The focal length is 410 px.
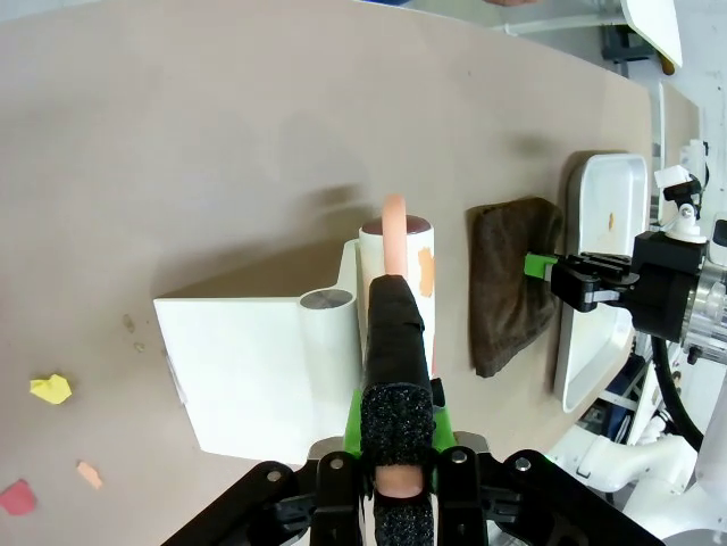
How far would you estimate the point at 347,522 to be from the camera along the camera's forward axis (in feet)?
0.250

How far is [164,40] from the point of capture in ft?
0.563

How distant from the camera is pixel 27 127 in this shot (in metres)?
0.141

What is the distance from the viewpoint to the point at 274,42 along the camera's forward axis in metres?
0.208

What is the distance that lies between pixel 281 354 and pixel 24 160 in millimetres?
162

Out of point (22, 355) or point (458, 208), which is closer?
point (22, 355)

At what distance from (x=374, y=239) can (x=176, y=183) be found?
0.107 metres

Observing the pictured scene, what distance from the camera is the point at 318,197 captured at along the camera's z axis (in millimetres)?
250

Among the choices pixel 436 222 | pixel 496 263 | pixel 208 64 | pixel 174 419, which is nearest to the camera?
pixel 208 64

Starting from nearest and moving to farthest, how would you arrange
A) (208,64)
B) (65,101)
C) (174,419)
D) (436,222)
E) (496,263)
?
(65,101) < (208,64) < (174,419) < (436,222) < (496,263)

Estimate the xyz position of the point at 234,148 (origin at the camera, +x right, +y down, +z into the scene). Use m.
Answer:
(-0.071, -0.072, 0.211)

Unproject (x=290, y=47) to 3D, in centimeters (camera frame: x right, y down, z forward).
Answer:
(-4.3, -13.6, 21.5)

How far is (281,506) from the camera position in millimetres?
87

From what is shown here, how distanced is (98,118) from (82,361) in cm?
12.5

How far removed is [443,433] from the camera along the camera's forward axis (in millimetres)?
111

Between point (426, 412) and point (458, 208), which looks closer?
point (426, 412)

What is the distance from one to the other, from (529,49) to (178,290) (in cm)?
38.9

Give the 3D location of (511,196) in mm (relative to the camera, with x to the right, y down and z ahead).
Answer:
(142, -80, 374)

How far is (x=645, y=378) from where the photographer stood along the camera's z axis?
1.645 meters

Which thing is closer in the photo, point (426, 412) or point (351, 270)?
point (426, 412)

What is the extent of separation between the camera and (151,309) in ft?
0.663

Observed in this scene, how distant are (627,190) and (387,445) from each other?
2.227 ft

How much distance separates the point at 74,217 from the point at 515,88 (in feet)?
1.219
